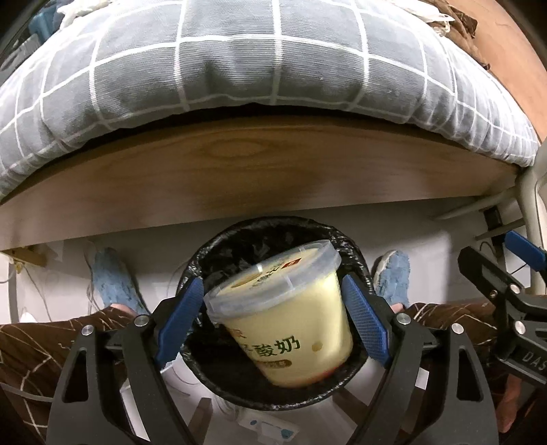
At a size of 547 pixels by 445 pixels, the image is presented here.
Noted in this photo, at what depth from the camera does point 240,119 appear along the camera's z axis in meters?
0.134

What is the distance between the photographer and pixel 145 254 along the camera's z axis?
48.9 cm

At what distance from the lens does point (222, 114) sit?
132 mm

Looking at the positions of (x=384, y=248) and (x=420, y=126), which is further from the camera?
(x=384, y=248)

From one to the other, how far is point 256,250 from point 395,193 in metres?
0.244

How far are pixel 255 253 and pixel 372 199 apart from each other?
21.0 centimetres

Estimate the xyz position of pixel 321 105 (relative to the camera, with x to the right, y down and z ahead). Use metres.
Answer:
(0.030, -0.071, 0.109)

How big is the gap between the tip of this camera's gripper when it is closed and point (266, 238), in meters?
0.184

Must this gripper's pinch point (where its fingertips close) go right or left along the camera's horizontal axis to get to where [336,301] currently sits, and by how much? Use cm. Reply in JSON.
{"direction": "right", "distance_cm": 3.3}

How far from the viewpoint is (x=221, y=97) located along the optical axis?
9.3 cm

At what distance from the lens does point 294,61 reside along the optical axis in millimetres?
78

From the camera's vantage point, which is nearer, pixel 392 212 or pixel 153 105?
pixel 153 105

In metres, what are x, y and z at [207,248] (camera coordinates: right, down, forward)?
(-0.084, 0.031, 0.267)

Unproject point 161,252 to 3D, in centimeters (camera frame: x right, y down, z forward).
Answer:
(-28.8, 7.2, 49.6)

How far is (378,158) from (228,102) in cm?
16.4

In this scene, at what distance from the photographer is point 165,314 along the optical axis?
73 millimetres

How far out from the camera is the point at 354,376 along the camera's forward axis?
0.222 meters

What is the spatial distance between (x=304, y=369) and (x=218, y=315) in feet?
0.157

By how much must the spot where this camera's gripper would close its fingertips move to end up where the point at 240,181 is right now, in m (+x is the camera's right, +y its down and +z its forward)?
(-0.030, -0.078, 0.074)

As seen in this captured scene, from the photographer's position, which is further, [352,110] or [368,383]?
[368,383]

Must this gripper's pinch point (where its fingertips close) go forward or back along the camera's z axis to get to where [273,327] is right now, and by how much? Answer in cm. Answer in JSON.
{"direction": "back", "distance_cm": 4.6}

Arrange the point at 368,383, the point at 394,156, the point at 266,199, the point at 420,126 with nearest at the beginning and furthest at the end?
1. the point at 420,126
2. the point at 394,156
3. the point at 266,199
4. the point at 368,383

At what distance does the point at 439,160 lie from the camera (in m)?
0.200

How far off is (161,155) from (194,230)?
0.401 m

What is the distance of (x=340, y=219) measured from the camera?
57.1cm

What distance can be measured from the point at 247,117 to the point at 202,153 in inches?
1.84

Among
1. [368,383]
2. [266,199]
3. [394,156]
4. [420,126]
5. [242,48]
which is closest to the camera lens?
[242,48]
